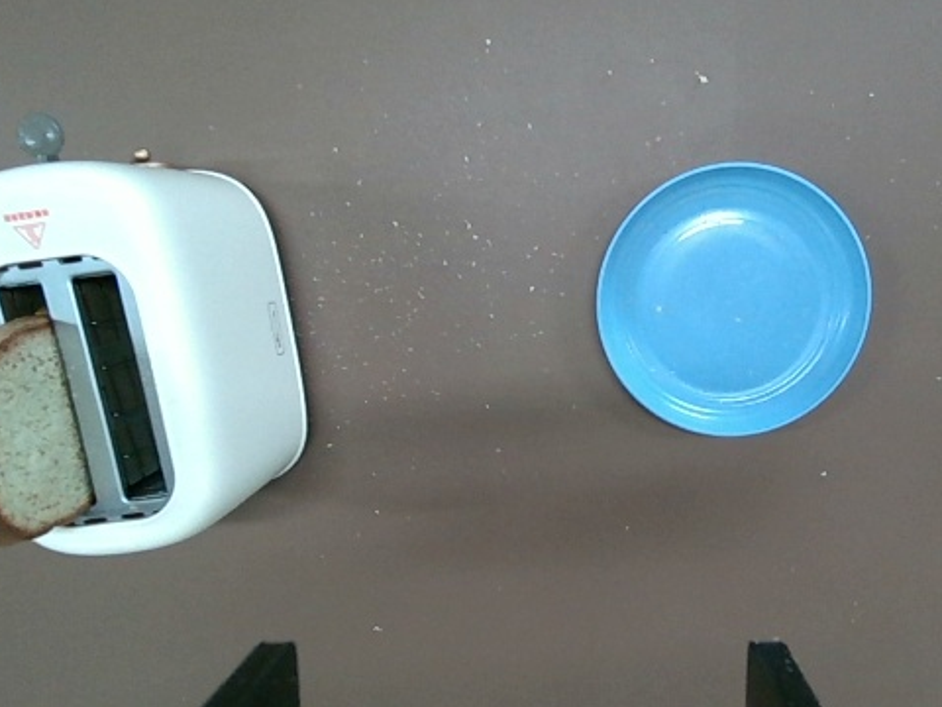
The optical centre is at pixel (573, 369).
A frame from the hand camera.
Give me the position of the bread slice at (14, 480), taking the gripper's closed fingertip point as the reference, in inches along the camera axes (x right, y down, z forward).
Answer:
(-10.5, -0.3, 8.2)
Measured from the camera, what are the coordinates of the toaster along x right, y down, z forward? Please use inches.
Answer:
(-9.0, -2.3, 16.0)
